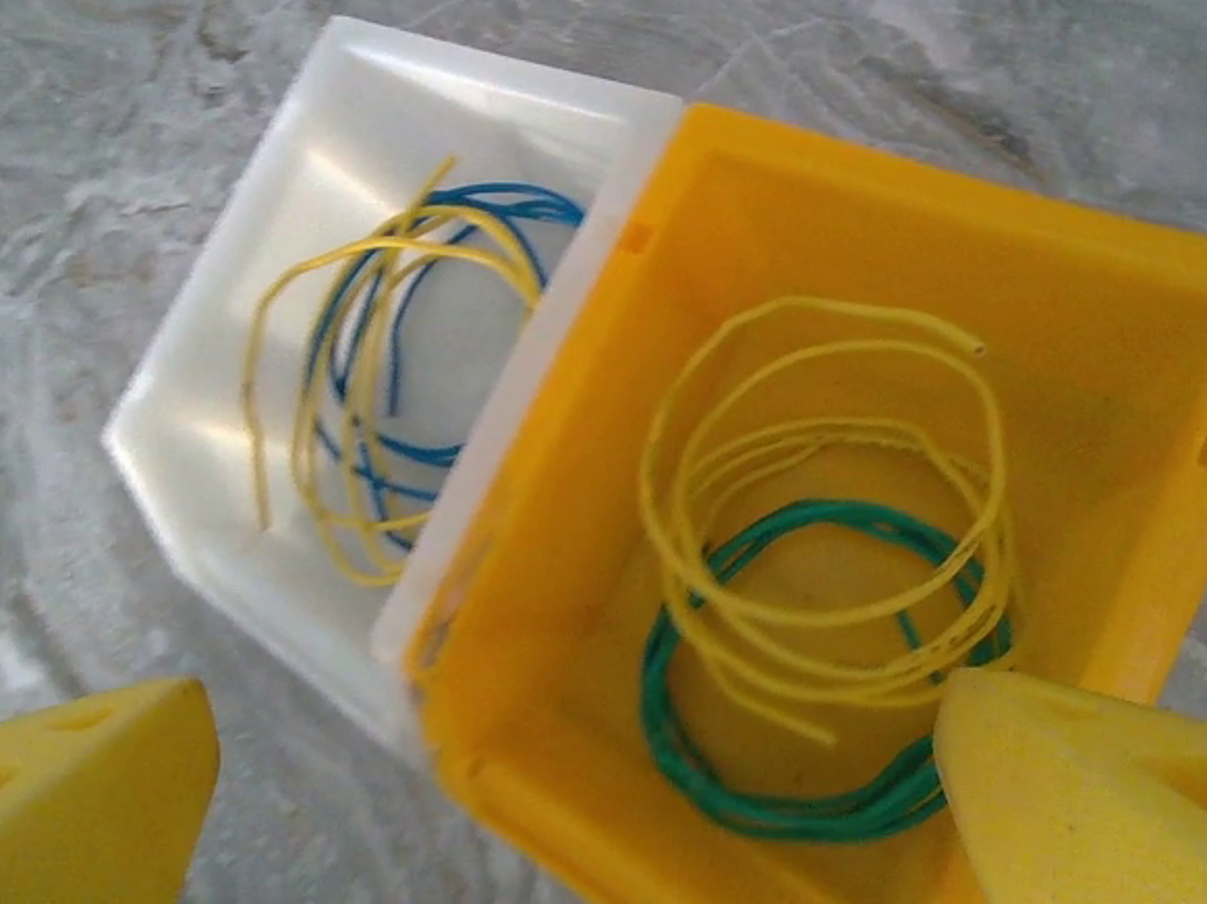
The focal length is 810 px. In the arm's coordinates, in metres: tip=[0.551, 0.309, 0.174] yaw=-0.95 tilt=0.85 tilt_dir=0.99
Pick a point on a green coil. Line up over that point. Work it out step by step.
Green coil: pixel (733, 782)
Where the gripper would land: (759, 696)
Gap right in the picture ≈ -0.012 m
Gap up in the picture ≈ -0.021 m
Picture right, in the arm's axes = (cos(yaw), sin(yaw)) = (cos(-0.95), sin(-0.95)) = (0.582, -0.813)
Picture up, in the arm's axes = (-sin(yaw), cos(yaw)) = (0.813, 0.582)
Move = gap right · picture right + gap up · picture up = -0.012 · (0.582, -0.813) + (-0.021) · (0.813, 0.582) = (-0.024, -0.002) m
Target = tip + move = (0.551, 0.309) + (-0.024, -0.002) = (0.527, 0.307) m
Length of the move = √((-0.024)² + (-0.002)²) = 0.024 m
Already lined up (within 0.02 m)? 0.024 ≥ 0.02, so no
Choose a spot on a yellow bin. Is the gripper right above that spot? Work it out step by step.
Yellow bin: pixel (1085, 324)
Where the gripper would land: (759, 696)
Gap right in the picture ≈ 0.077 m
Gap up in the picture ≈ 0.068 m
Picture right, in the arm's axes = (cos(yaw), sin(yaw)) = (cos(-0.95), sin(-0.95)) = (0.582, -0.813)
Picture up, in the arm's axes = (-sin(yaw), cos(yaw)) = (0.813, 0.582)
Move = gap right · picture right + gap up · picture up = 0.077 · (0.582, -0.813) + 0.068 · (0.813, 0.582) = (0.100, -0.023) m
Target = tip + move = (0.551, 0.309) + (0.100, -0.023) = (0.651, 0.286) m
Length of the move = √(0.100² + (-0.023)²) = 0.103 m
Lined up (within 0.02 m)? 0.103 ≥ 0.02, so no
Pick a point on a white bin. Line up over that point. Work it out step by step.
White bin: pixel (195, 409)
Where the gripper would land: (759, 696)
Gap right in the picture ≈ -0.152 m
Gap up in the picture ≈ 0.084 m
Picture right, in the arm's axes = (cos(yaw), sin(yaw)) = (cos(-0.95), sin(-0.95)) = (0.582, -0.813)
Picture up, in the arm's axes = (-sin(yaw), cos(yaw)) = (0.813, 0.582)
Move = gap right · picture right + gap up · picture up = -0.152 · (0.582, -0.813) + 0.084 · (0.813, 0.582) = (-0.020, 0.172) m
Target = tip + move = (0.551, 0.309) + (-0.020, 0.172) = (0.531, 0.481) m
Length of the move = √((-0.020)² + 0.172²) = 0.173 m
Already lined up (within 0.02 m)? 0.173 ≥ 0.02, so no
